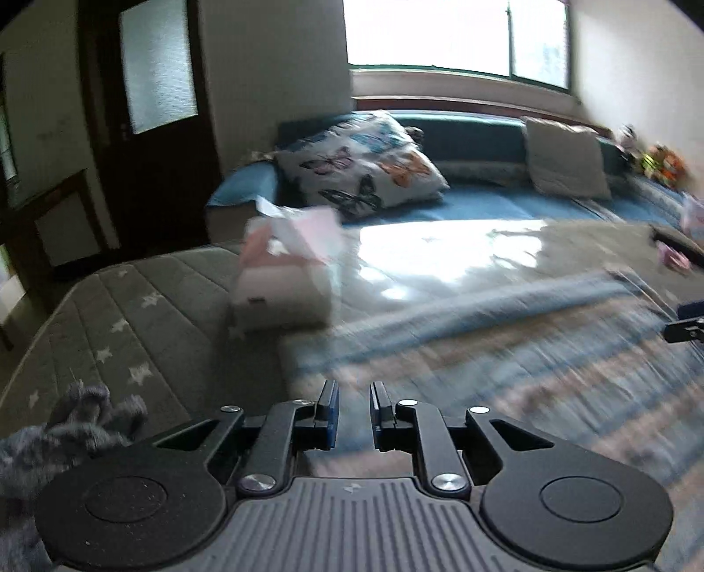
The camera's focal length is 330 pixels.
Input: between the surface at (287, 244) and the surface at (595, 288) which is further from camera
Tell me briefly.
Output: Farther: the surface at (595, 288)
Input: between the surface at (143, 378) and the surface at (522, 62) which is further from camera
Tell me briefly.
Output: Farther: the surface at (522, 62)
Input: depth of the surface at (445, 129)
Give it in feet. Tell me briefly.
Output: Maybe 4.9 feet.
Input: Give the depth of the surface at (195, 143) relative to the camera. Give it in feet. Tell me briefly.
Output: Around 5.3 feet.
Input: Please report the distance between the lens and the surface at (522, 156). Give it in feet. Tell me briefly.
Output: Roughly 5.2 feet from the viewpoint.
